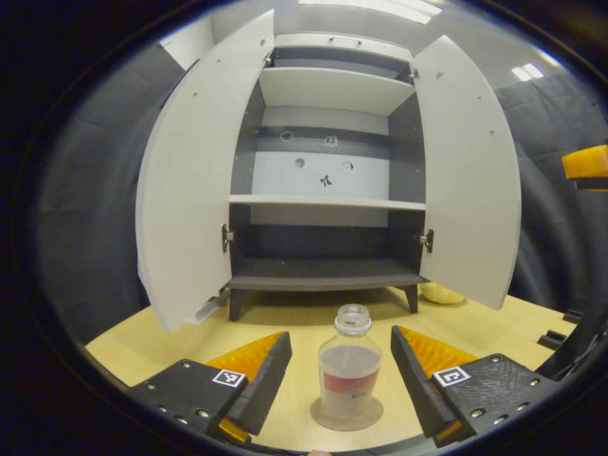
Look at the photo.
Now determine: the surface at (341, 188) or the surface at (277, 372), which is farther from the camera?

the surface at (341, 188)

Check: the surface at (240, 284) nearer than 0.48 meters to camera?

yes

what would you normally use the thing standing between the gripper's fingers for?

holding drinks

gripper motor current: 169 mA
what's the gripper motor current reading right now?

the gripper motor current is 169 mA.

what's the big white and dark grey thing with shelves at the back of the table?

it's a small cabinet.

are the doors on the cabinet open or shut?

wide open

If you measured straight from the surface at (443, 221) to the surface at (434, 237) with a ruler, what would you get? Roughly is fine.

~0.03 meters

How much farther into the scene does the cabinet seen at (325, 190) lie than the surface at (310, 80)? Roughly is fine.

~0.11 meters

